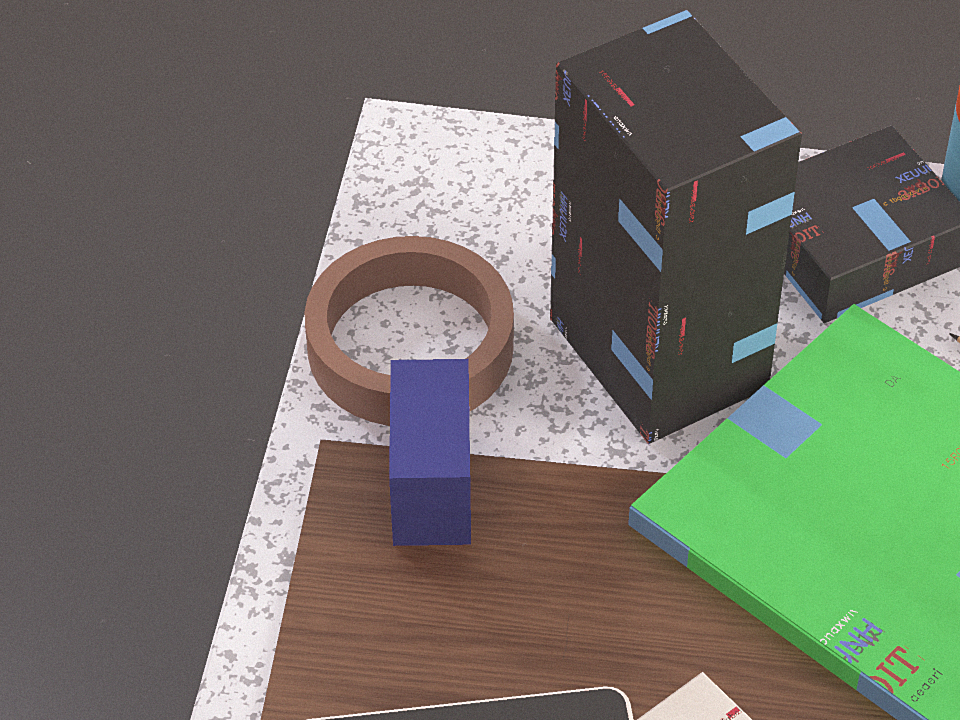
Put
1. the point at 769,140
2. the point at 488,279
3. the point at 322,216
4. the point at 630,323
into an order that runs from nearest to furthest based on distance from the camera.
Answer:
1. the point at 769,140
2. the point at 630,323
3. the point at 488,279
4. the point at 322,216

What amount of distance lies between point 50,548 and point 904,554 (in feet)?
3.33

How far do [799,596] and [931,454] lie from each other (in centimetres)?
10.0

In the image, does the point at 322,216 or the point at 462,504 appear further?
the point at 322,216

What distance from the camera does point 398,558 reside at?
43.27 inches

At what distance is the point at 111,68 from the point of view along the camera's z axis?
2.30 metres

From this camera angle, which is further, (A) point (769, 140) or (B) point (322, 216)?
(B) point (322, 216)

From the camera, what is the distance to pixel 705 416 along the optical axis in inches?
45.26

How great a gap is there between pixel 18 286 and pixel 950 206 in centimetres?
112.2

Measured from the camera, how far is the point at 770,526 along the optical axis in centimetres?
109.2

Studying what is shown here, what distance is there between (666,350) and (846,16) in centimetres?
131.0

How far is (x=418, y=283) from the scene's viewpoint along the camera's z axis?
1.20 meters

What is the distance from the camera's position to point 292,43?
232.0cm

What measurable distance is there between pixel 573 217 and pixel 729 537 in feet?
0.51

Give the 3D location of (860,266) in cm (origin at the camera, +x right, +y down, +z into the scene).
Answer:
(17.6, -4.3, 116.8)

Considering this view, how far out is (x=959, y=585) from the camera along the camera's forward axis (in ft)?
3.52

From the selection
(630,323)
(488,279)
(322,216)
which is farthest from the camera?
(322,216)

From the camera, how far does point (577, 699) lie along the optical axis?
41.05 inches

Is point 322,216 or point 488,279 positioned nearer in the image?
point 488,279

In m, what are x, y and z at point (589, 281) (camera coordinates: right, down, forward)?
(0.049, -0.035, 1.126)

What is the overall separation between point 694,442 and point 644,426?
0.082 feet

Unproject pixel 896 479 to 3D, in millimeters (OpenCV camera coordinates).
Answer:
(183, 53, 1108)

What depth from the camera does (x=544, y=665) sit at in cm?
106.3
